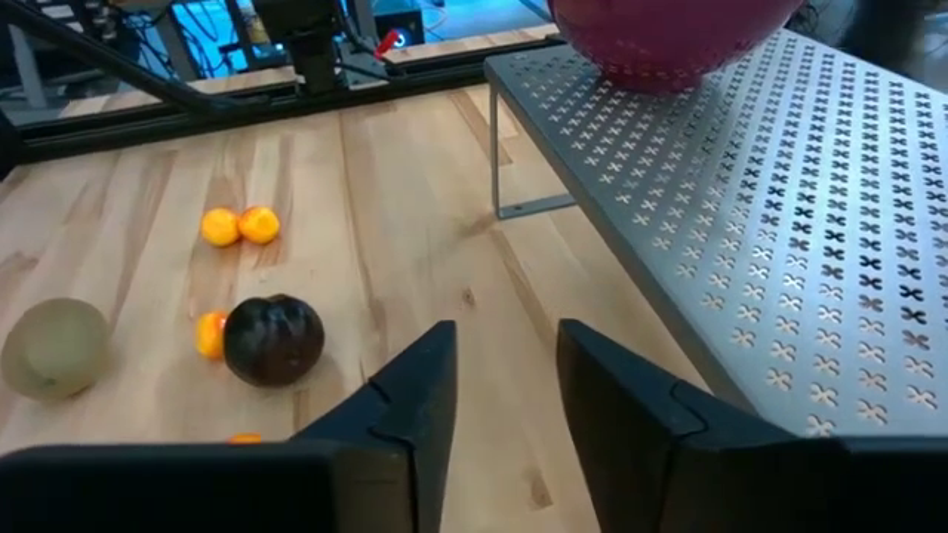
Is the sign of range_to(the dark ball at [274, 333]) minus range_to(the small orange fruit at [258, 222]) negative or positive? Negative
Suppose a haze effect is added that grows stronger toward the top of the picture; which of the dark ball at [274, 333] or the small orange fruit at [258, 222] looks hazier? The small orange fruit
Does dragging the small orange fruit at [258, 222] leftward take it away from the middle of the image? Yes
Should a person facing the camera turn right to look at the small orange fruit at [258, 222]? Yes
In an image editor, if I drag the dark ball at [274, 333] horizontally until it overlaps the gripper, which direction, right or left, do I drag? Right
